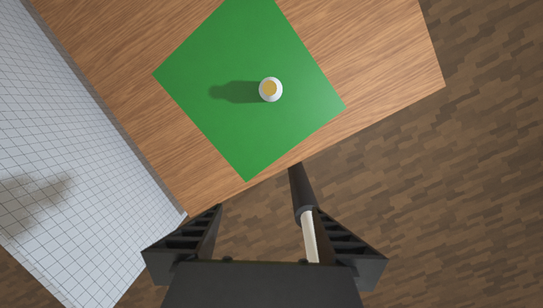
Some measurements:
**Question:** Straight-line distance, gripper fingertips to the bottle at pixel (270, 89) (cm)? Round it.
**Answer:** 30 centimetres.

